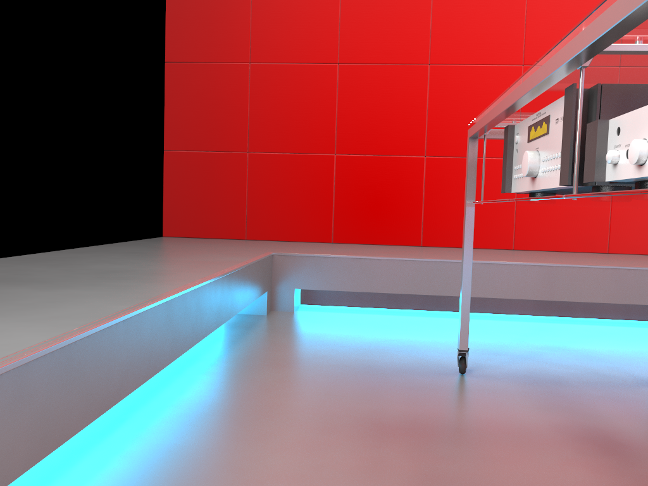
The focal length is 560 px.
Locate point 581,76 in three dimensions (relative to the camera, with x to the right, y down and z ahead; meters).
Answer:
(0.34, -0.22, 0.75)

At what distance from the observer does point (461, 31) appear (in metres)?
3.04

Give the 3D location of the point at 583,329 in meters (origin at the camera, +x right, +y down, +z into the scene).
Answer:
(1.04, 0.34, 2.24)

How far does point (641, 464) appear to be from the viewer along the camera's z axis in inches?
40.7

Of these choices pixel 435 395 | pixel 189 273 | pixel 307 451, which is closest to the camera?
pixel 307 451

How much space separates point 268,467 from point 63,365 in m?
0.39

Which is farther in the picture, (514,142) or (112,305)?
(514,142)

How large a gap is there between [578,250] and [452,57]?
1250 millimetres

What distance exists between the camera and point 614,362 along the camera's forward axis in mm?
1741

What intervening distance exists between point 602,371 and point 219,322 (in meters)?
1.12

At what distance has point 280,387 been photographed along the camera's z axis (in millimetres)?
1403

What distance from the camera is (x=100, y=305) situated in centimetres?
109

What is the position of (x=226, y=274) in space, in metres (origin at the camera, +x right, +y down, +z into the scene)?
(-0.29, 0.09, 1.66)

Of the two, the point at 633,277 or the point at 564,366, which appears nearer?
the point at 564,366

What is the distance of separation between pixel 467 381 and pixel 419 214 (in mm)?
1709

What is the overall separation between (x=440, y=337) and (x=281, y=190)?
1.49 metres

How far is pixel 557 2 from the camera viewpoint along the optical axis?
118 inches

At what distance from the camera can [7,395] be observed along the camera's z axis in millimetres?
681

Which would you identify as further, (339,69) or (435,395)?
(339,69)

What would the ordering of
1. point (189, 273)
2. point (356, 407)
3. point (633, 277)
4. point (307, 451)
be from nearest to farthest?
point (307, 451)
point (356, 407)
point (189, 273)
point (633, 277)

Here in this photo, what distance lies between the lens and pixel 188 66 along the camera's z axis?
126 inches

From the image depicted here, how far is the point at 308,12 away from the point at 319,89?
1.39ft

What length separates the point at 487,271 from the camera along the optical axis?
2.32 metres
